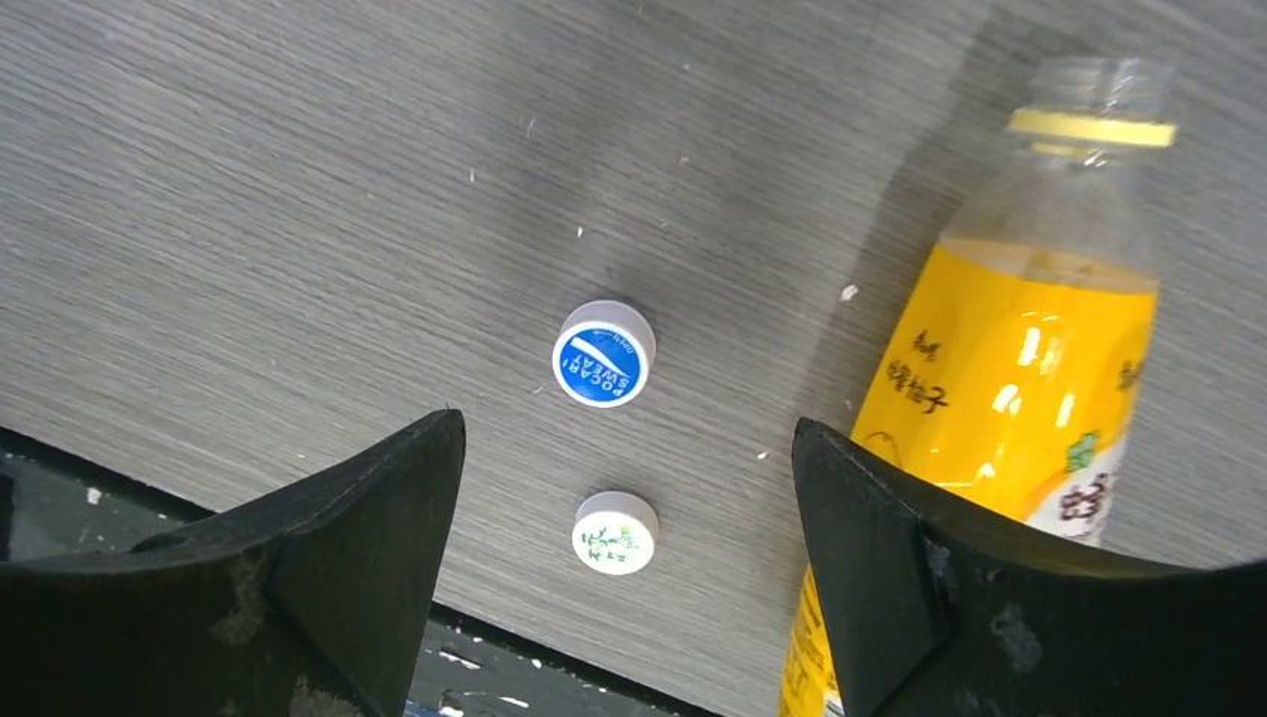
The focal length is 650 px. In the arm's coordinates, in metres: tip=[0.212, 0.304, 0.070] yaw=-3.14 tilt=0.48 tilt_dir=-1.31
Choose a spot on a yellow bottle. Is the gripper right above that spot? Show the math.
Yellow bottle: pixel (1004, 384)
Spot straight below the gripper: (646, 357)
Offset right in the picture: about 0.084 m
Offset up in the picture: about 0.014 m (measured in the arm's xy plane; from this camera angle, the point appears below the landing spot)
Picture right, in the arm's axes = (cos(yaw), sin(yaw)) = (cos(-3.14), sin(-3.14)) = (-1.000, -0.002)
Picture up, in the arm's axes = (-sin(yaw), cos(yaw)) = (0.002, -1.000)
Move = offset right * picture right + offset up * picture up = 0.084 * (-1.000, -0.002) + 0.014 * (0.002, -1.000) = (-0.084, -0.014) m
New position = tip + move = (0.212, 0.304) + (-0.084, -0.014) = (0.128, 0.290) m
Distance to move = sqrt((-0.084)^2 + (-0.014)^2) = 0.085 m
Lined up (within 0.02 m)? 0.085 >= 0.02, so no
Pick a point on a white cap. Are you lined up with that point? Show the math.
White cap: pixel (617, 526)
Spot straight below the gripper: (646, 357)
Offset right in the picture: about -0.010 m
Offset up in the picture: about -0.067 m
Picture right, in the arm's axes = (cos(yaw), sin(yaw)) = (cos(-3.14), sin(-3.14)) = (-1.000, -0.002)
Picture up, in the arm's axes = (-sin(yaw), cos(yaw)) = (0.002, -1.000)
Move = offset right * picture right + offset up * picture up = -0.010 * (-1.000, -0.002) + (-0.067) * (0.002, -1.000) = (0.010, 0.067) m
New position = tip + move = (0.212, 0.304) + (0.010, 0.067) = (0.222, 0.371) m
Distance to move = sqrt(0.010^2 + 0.067^2) = 0.068 m
Lined up (within 0.02 m)? 0.068 >= 0.02, so no
